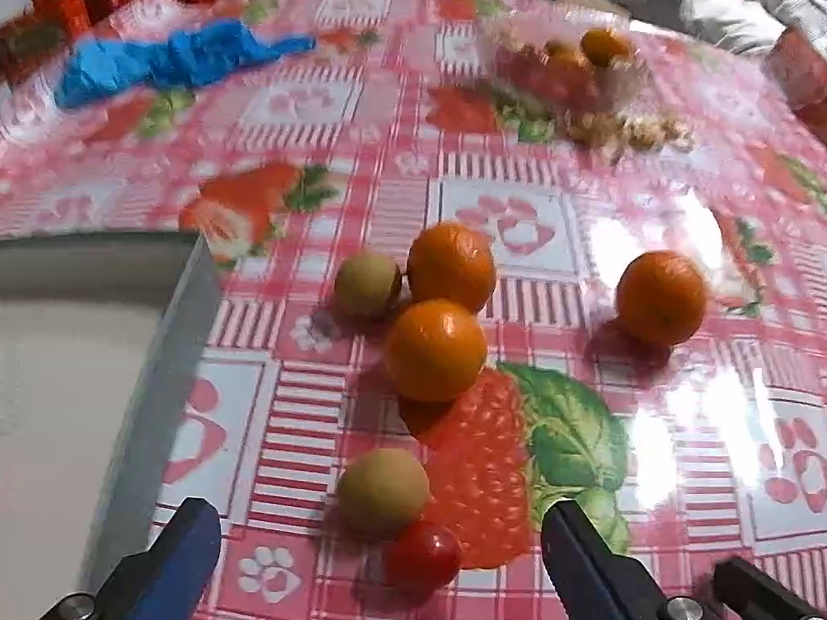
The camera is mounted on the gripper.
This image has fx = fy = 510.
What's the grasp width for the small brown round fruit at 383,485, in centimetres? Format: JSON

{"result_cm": 2.9}

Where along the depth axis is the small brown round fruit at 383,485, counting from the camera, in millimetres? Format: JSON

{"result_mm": 141}

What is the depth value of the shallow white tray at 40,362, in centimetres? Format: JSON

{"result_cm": 19.0}

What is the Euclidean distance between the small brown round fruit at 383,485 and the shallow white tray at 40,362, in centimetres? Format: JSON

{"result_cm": 16.3}

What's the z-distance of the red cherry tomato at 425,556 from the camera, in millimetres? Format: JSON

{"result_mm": 134}

